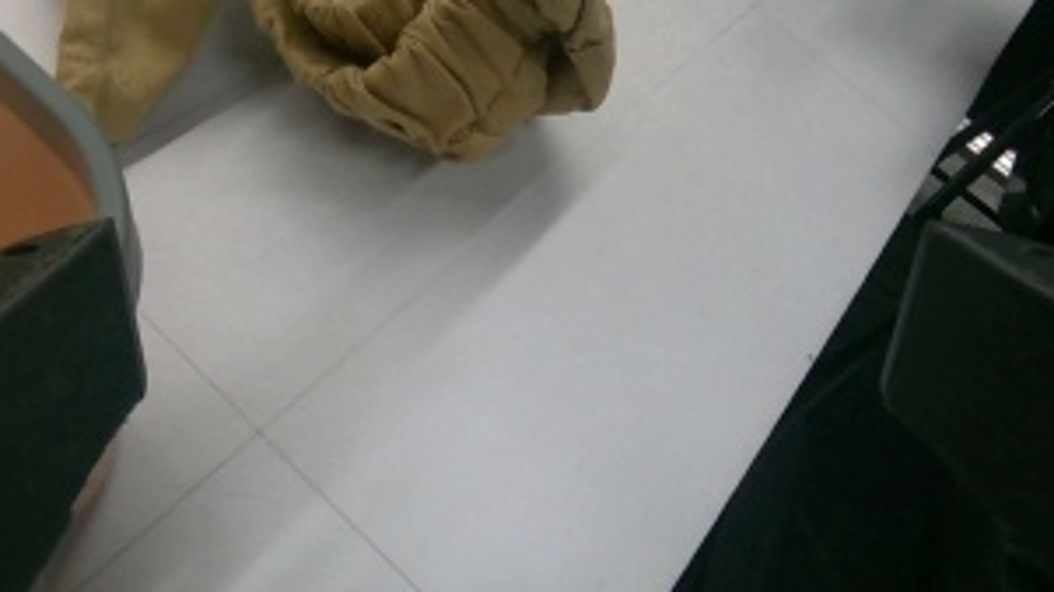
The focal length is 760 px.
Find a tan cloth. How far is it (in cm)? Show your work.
Position in the image: (432, 12)
Edge pixels: (64, 28), (611, 28)
Apparent size = 611 − 64 = 547 px
Real size ≈ 14.4 cm
Distance from the camera = focal length × real size ÷ apparent size = 760 × 14.4 ÷ 547 = 20.0 cm
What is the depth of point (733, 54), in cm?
33.2
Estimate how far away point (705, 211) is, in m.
0.280
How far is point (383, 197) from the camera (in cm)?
24.1
